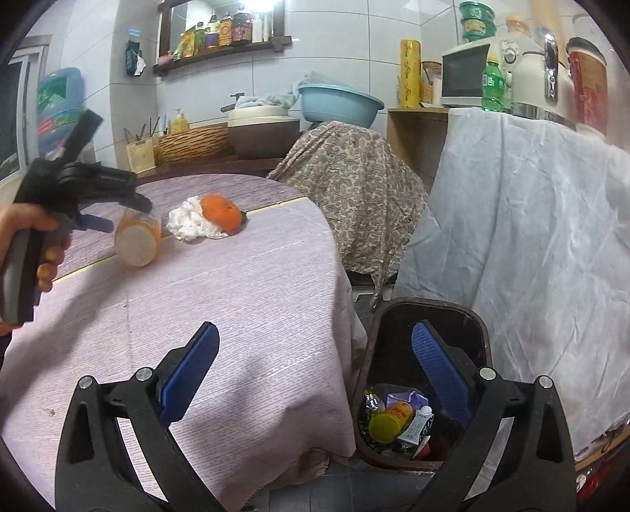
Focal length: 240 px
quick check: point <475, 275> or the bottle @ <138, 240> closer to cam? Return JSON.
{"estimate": "bottle @ <138, 240>"}
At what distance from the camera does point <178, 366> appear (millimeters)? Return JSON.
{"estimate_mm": 73}
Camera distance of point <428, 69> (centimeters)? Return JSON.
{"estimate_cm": 76.4}
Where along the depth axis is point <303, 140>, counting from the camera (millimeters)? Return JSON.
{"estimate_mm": 764}
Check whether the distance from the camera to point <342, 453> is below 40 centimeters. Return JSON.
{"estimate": true}
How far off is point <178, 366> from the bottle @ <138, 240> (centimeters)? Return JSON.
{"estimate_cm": 21.3}
